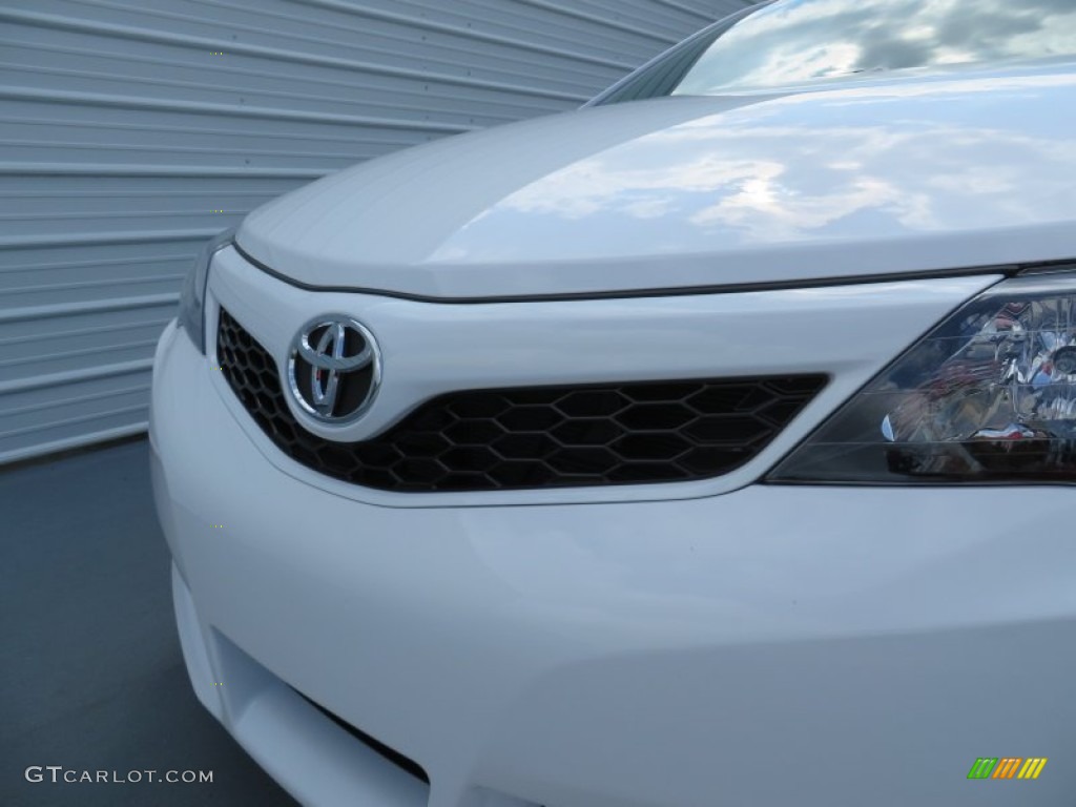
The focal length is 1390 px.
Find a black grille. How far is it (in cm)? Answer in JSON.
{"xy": [532, 431], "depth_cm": 125.9}
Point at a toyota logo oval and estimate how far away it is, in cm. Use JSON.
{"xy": [333, 369], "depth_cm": 132.8}
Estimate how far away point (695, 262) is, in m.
1.231
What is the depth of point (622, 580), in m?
1.158
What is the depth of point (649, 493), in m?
1.198
